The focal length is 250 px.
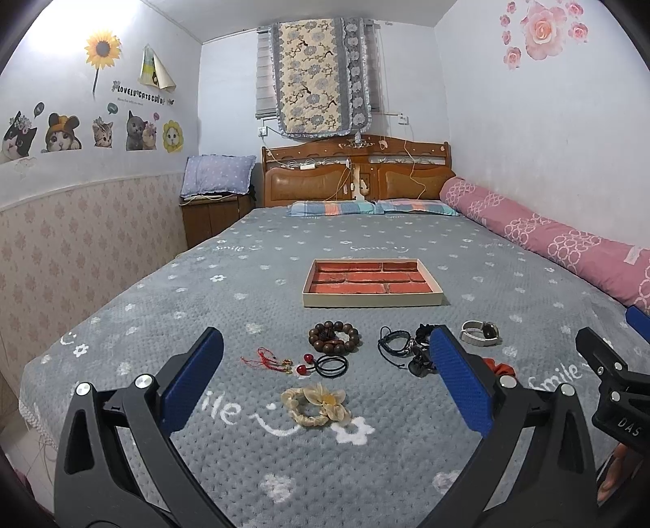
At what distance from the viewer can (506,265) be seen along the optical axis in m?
0.751

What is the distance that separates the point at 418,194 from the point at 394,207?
0.439 meters

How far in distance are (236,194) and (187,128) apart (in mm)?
948

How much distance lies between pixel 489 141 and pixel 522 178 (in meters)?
0.473

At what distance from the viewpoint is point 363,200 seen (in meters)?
1.968

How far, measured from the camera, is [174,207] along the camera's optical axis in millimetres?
1907

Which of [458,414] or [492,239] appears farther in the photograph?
[492,239]

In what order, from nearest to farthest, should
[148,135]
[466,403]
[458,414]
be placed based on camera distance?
[466,403]
[458,414]
[148,135]

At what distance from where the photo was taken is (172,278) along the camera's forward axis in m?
0.734

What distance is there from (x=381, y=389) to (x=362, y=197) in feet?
6.512

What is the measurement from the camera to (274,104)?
204.4cm

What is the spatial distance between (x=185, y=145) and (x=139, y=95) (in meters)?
0.799

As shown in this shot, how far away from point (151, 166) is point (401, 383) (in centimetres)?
211.0

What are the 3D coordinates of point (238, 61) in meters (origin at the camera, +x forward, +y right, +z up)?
(1.914, -0.908, 2.066)

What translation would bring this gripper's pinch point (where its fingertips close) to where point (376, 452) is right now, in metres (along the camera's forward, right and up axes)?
(0.094, 0.060, -0.192)

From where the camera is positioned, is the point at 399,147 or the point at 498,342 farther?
the point at 399,147

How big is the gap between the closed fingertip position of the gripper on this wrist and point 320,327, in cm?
36.5

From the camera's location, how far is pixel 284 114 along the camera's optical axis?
2.016m

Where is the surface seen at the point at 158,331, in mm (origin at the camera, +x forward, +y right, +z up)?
(442, -362, -157)

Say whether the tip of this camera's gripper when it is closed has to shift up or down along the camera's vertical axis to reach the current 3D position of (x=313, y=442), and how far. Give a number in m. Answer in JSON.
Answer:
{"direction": "down", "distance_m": 0.185}

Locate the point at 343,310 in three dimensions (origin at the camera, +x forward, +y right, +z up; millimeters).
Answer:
(564, 41, -117)

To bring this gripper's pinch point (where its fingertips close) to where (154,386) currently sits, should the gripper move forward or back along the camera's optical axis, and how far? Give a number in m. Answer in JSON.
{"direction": "back", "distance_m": 0.069}

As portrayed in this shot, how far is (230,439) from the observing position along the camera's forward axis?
0.771ft

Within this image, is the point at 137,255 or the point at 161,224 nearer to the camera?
the point at 137,255

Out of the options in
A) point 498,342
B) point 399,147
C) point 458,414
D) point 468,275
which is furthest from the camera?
point 399,147

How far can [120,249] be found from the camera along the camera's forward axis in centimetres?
124.9

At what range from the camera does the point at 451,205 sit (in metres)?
1.828
